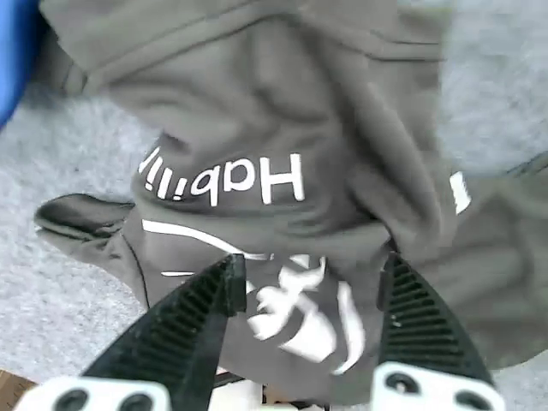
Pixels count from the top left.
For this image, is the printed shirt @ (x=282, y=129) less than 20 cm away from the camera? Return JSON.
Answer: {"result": true}
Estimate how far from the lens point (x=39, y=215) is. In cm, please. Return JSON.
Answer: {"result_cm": 18.3}
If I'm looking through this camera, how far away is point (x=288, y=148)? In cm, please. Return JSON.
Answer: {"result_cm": 15.5}
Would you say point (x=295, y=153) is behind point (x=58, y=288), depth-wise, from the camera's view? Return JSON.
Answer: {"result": false}
